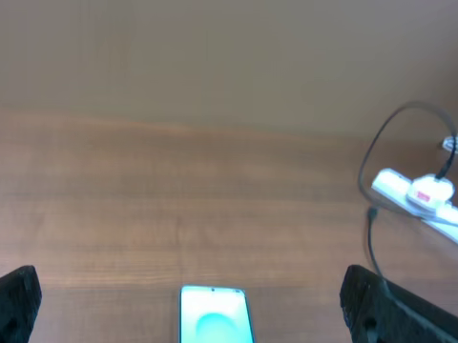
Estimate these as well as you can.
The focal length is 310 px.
the phone seen at (214, 313) L-R distance from jaws = Right 2.1 cm.
the phone seen at (214, 313) approach-axis distance ahead of gripper = 13.4 cm.
wrist frame vert delta from the tool axis to the phone seen at (214, 313) = Down 17.9 cm.
